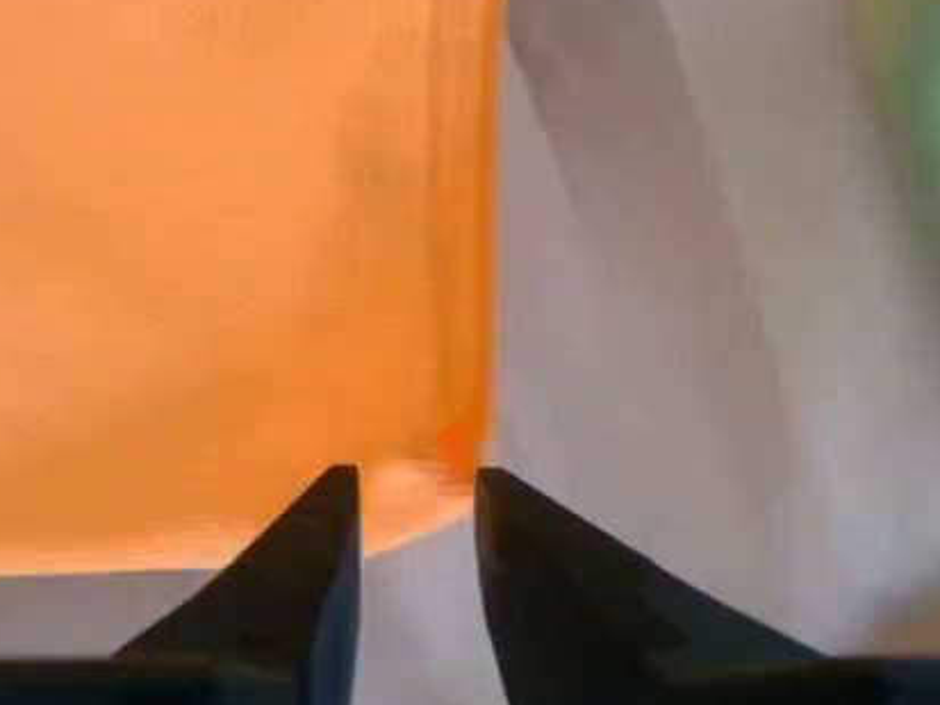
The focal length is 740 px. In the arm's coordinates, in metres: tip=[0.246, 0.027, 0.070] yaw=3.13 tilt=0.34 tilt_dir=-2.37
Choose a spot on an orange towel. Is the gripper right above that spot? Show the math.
Orange towel: at (133, 169)
Going straight down, the gripper lands at: (323, 413)
Gap right in the picture ≈ -0.046 m
Gap up in the picture ≈ 0.060 m
Picture right, in the arm's axes = (cos(yaw), sin(yaw)) = (cos(3.13), sin(3.13)) = (-1.000, 0.012)
Picture up, in the arm's axes = (-sin(yaw), cos(yaw)) = (-0.012, -1.000)
Move = gap right * picture right + gap up * picture up = -0.046 * (-1.000, 0.012) + 0.060 * (-0.012, -1.000) = (0.045, -0.061) m
Goal = tip + move = (0.246, 0.027) + (0.045, -0.061) = (0.291, -0.034) m
Distance to move = sqrt(0.045^2 + (-0.061)^2) = 0.076 m
Lined up (within 0.02 m)? 0.076 >= 0.02, so no
